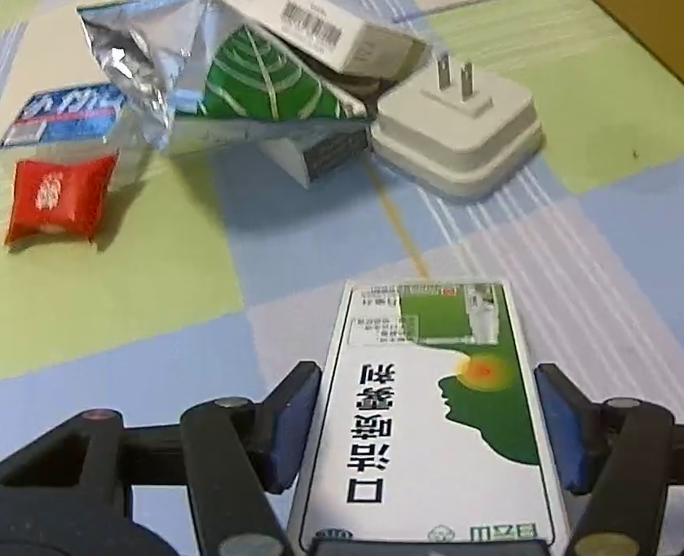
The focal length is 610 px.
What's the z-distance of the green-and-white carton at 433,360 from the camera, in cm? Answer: That's 13.9 centimeters.
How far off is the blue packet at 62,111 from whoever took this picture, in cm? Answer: 29.6 centimeters or so.
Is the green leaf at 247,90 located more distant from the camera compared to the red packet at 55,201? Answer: no
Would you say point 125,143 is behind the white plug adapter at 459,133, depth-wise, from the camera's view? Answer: yes
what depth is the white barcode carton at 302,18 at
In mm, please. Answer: It's 265 millimeters away.
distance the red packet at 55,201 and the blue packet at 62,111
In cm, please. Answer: About 6.3 centimeters, straight-line.
